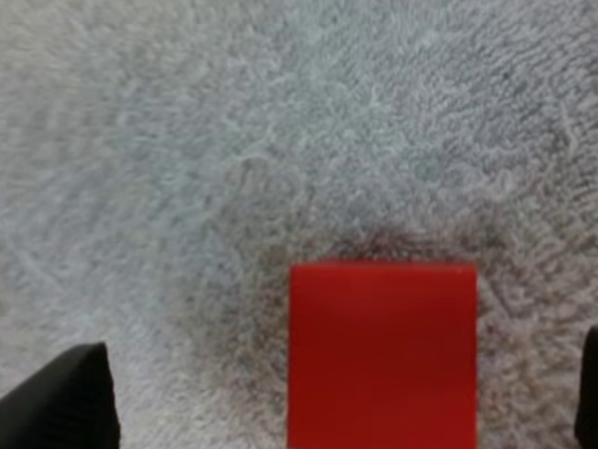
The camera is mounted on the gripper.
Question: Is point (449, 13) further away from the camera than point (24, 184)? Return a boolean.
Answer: false

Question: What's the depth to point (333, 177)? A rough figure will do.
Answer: about 0.17 meters

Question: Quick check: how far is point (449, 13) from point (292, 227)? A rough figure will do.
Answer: about 0.06 meters

